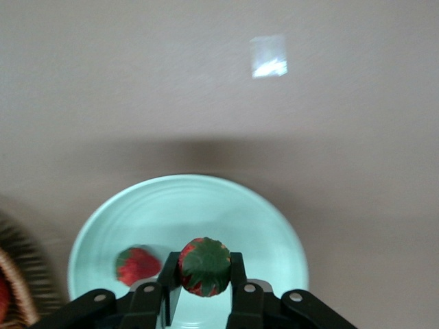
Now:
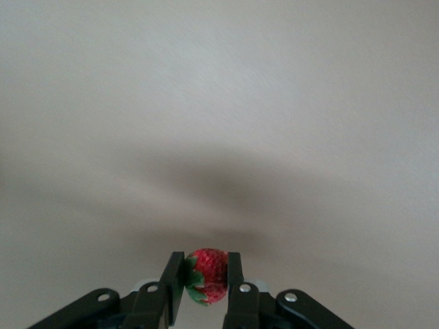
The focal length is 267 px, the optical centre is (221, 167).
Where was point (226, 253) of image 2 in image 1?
moved
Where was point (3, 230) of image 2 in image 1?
[339, 296]
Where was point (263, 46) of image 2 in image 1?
out of view
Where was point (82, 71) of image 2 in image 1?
[403, 113]
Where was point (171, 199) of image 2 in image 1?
out of view
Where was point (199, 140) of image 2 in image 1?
out of view
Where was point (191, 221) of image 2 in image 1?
out of view
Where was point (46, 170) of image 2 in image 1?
[376, 224]
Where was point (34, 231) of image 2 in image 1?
[370, 287]
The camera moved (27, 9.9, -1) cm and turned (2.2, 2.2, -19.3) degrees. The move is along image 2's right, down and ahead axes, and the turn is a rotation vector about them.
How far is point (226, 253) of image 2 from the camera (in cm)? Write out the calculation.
Match in image 1: it moved, so can't triangulate
Depth: about 16.3 cm
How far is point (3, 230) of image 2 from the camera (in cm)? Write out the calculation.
Match in image 1: (339, 296)
Lens distortion: small
Without the rotation = (339, 296) rotated by (-2.2, -2.2, 19.3) degrees = (279, 338)
Parallax in x = 279 - 3 = 276 px
Pixels from centre = 279 - 221 = 58 px
Depth = (focal length * move right - pixels from centre * move ahead) / parallax = (267 * 27 - 58 * (-1)) / 276 = (7209 - (-58)) / 276 = 7267 / 276 = 26.3 cm
